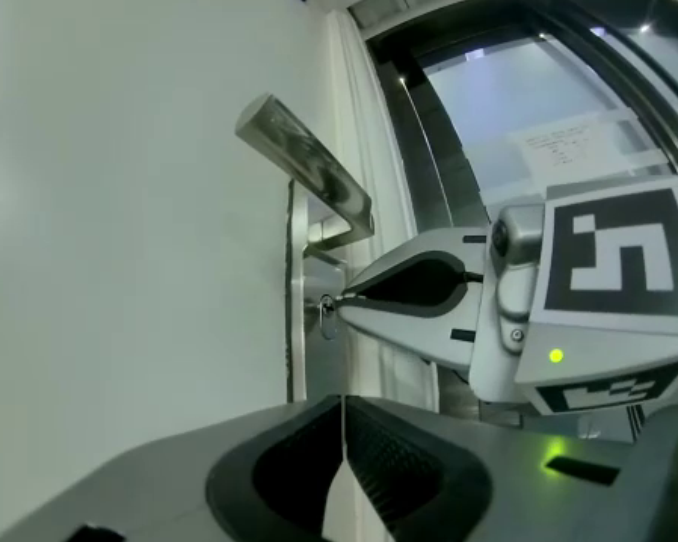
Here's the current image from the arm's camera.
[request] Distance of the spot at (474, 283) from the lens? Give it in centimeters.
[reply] Somewhere near 11.6 cm.
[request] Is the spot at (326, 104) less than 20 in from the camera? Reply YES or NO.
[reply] YES
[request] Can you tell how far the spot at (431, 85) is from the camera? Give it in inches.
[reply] About 33.1 in from the camera.
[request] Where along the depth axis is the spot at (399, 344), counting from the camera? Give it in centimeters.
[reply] The camera is 12.7 cm from the spot at (399, 344).
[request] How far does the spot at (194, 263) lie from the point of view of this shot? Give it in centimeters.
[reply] Estimated at 11.5 cm.
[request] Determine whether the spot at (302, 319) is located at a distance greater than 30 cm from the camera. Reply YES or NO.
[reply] NO
